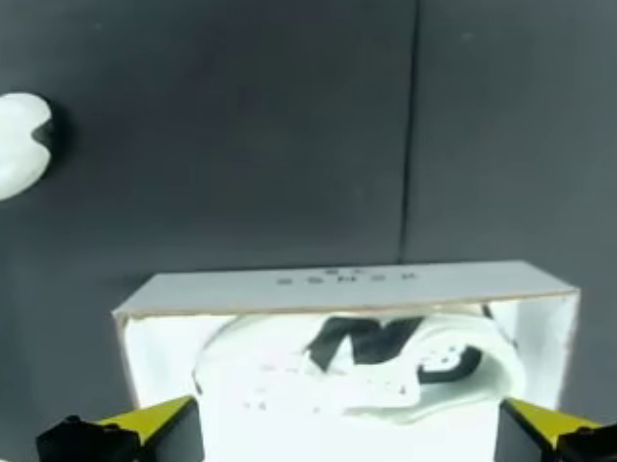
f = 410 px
The range from the camera to the shoebox at (x=352, y=287) is 33.2cm.
From the lens, the surface at (x=36, y=324) is about 39.7cm away.
By my estimate, the surface at (x=295, y=406) is 31.0cm from the camera.
Between the surface at (x=342, y=425) and the surface at (x=313, y=110), the nearer to the camera turns out to be the surface at (x=342, y=425).
